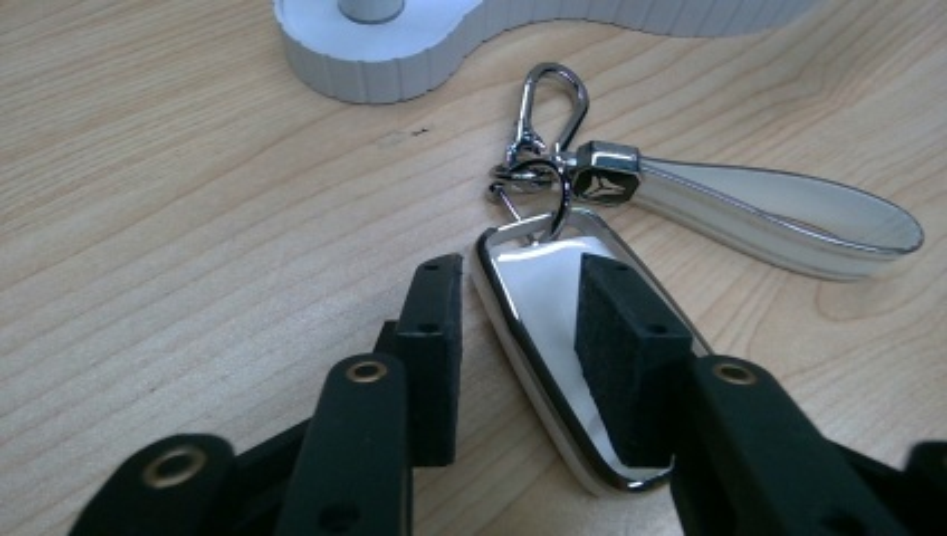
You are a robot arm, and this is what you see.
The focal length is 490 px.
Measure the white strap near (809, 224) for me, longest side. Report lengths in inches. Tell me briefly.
From one end to the other, the white strap near (809, 224) is roughly 2.7 inches.

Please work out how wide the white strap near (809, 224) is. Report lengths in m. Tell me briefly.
The physical width of the white strap near (809, 224) comes out to 0.023 meters.

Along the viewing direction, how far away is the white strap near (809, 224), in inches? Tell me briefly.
Seen from the camera, the white strap near (809, 224) lies at a depth of 5.4 inches.

